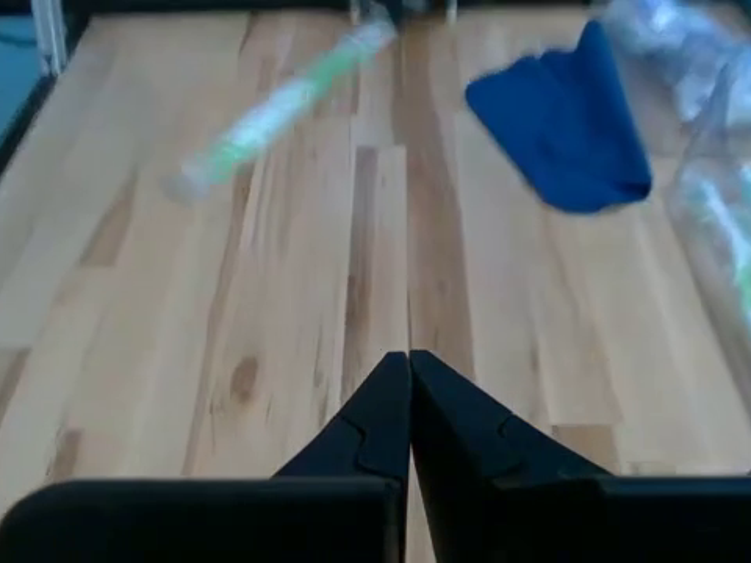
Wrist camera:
<question>For a two-finger grasp, how wide is the blue cloth at (549, 107)?</question>
<answer>11.4cm</answer>
